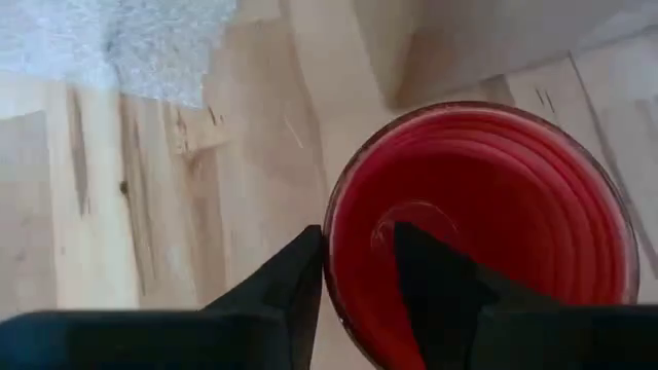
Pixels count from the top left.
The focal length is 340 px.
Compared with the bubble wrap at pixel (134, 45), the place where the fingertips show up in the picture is lower.
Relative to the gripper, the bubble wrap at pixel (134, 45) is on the left.
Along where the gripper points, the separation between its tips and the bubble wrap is 154 millimeters.
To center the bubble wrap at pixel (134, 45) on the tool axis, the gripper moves 146 millimeters to the left and 66 millimeters up.
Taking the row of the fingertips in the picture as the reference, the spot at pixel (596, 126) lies above it.
